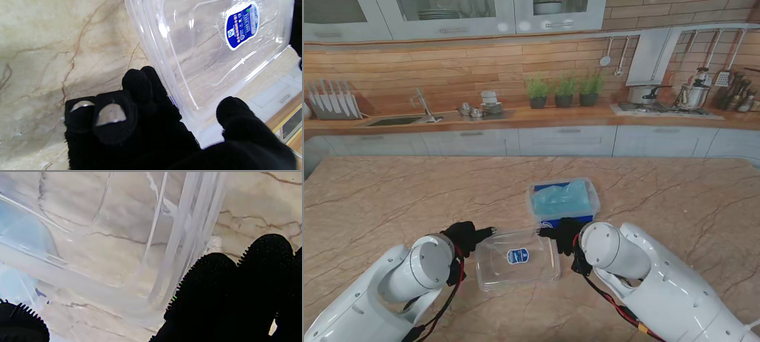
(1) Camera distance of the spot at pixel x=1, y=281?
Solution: 27.4 centimeters
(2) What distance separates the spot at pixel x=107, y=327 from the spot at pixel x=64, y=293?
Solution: 6.7 centimeters
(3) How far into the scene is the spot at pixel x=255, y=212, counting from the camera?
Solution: 16.0 centimeters
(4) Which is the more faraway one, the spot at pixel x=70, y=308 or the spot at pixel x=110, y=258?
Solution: The spot at pixel x=70, y=308
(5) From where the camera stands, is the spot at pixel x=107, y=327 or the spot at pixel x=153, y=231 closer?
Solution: The spot at pixel x=153, y=231
